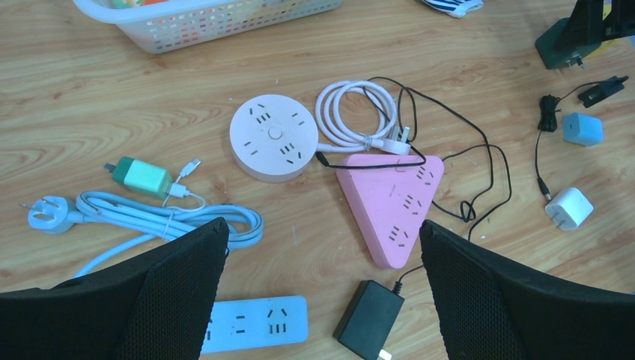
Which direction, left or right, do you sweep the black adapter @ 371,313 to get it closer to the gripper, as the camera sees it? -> left
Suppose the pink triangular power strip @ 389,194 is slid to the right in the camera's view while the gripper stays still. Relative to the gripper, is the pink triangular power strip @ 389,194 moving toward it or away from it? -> away from it
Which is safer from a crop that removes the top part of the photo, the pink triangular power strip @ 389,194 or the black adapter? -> the black adapter
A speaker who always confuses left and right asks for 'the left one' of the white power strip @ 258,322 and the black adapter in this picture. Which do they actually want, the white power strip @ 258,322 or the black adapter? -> the black adapter
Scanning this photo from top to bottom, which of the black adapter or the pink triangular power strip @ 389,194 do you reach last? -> the black adapter
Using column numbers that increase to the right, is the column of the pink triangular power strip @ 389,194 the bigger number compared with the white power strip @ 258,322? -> yes
